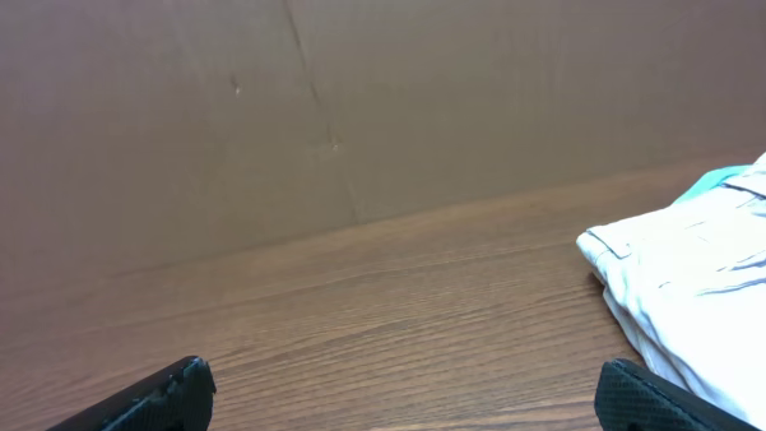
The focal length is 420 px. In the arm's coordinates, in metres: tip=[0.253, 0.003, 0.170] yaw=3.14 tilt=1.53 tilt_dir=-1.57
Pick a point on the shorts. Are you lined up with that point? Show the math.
Shorts: at (727, 287)
Spot straight below the gripper: below the image
Error right in the image ≈ 0.199 m
Error up in the image ≈ 0.169 m
Image right, in the arm's axes = (cos(yaw), sin(yaw)) = (cos(3.14), sin(3.14)) = (-1.000, 0.002)
Image up, in the arm's axes = (-sin(yaw), cos(yaw)) = (-0.002, -1.000)
Move = error right × image right + error up × image up = 0.199 × (-1.000, 0.002) + 0.169 × (-0.002, -1.000) = (-0.199, -0.169) m
Target = tip + move = (0.253, 0.003) + (-0.199, -0.169) = (0.054, -0.166) m
Length of the move = √((-0.199)² + (-0.169)²) = 0.261 m
Lined up (within 0.02 m)? 0.261 ≥ 0.02, so no
